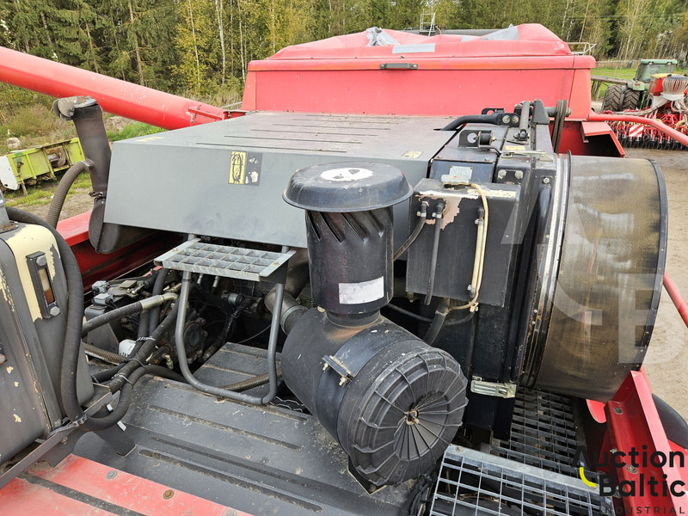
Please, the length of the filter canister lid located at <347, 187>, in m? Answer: It's 0.27 metres long.
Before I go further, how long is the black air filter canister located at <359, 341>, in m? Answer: close to 0.74 metres
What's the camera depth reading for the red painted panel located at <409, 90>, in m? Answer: That's 3.03 metres.
